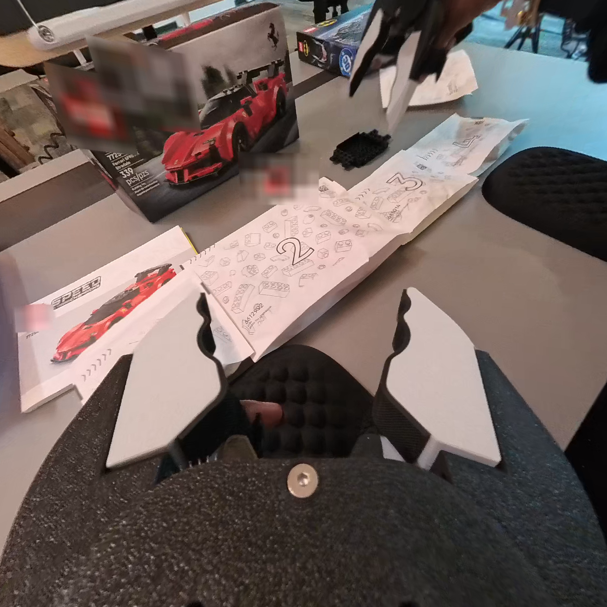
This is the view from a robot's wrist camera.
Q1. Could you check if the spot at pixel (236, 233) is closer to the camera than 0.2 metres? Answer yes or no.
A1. no

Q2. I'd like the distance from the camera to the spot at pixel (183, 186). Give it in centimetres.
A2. approx. 33 centimetres

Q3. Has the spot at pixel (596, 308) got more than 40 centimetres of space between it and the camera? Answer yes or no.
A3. no

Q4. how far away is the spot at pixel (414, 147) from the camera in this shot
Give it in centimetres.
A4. approx. 36 centimetres

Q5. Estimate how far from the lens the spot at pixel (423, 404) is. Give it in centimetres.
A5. approx. 7 centimetres

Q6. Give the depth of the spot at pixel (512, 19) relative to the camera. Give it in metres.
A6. approx. 2.02 metres

